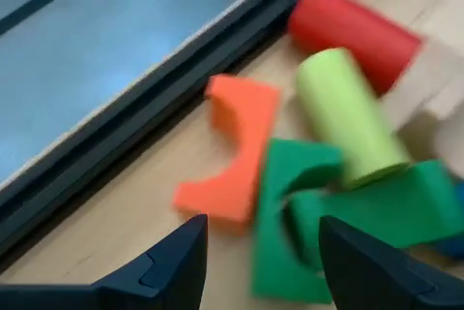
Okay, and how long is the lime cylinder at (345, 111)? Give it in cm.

5.9 cm

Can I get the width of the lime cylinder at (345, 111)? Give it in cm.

2.9 cm

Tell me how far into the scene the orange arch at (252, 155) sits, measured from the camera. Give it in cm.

12.0 cm

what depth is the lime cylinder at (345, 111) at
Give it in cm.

12.9 cm

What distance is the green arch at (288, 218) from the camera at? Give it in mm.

121 mm

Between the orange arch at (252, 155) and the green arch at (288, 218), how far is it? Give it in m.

0.028 m

